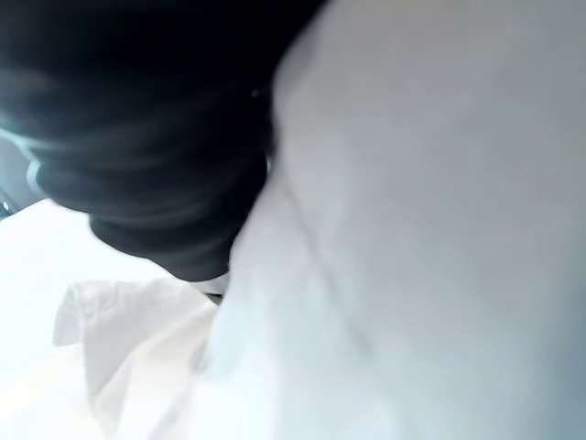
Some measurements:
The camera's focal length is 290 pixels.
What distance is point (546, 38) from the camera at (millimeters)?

Looks like 87 millimeters.

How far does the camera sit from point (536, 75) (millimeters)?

91 millimeters, roughly.

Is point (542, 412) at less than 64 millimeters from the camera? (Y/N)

N

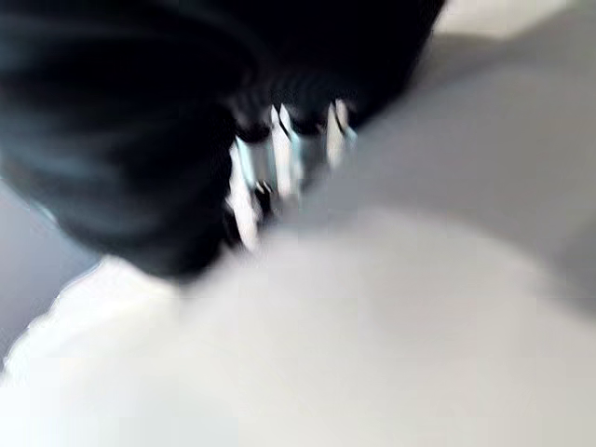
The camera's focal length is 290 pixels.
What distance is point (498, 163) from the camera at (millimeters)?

Looks like 102 millimeters.

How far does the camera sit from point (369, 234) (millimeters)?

96 millimeters, roughly.

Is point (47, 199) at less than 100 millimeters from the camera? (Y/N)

Y

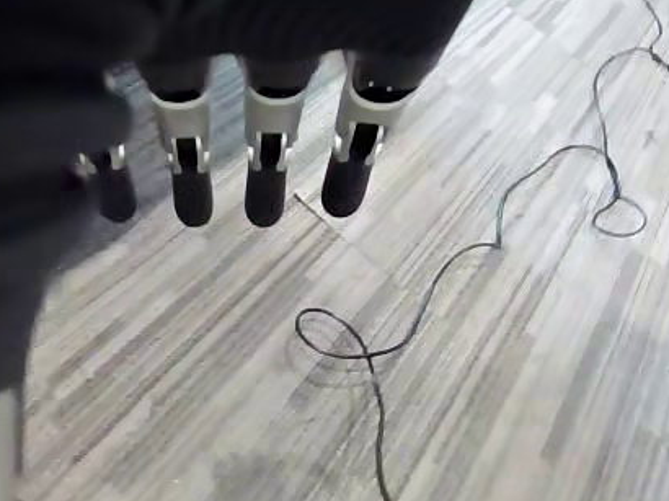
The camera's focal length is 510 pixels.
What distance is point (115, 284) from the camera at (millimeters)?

Looks like 631 millimeters.

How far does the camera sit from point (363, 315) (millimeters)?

748 millimeters, roughly.

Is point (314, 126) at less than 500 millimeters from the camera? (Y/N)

N

